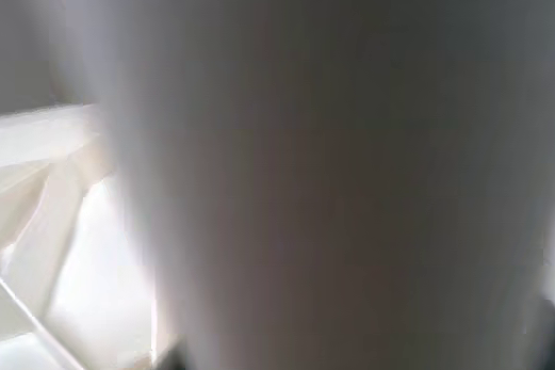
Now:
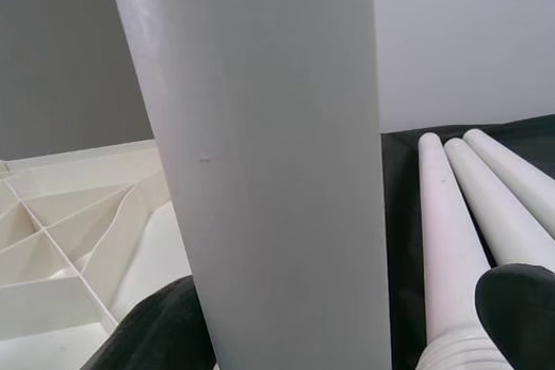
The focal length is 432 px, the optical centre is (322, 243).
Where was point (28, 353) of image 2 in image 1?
out of view
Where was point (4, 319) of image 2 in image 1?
out of view
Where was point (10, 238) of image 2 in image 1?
out of view
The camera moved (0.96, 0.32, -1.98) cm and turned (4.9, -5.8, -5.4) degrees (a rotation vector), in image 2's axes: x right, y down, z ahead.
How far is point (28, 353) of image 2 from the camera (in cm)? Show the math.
Match in image 1: out of view, so can't triangulate
Depth ≈ 26.9 cm
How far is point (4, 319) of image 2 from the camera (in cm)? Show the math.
Match in image 1: out of view, so can't triangulate
Depth ≈ 26.7 cm
